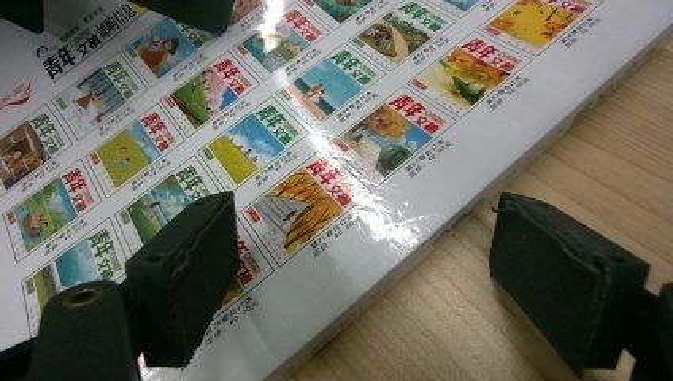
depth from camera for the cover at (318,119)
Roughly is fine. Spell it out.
twelve centimetres

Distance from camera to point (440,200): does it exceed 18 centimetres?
nope

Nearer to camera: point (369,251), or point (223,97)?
point (369,251)

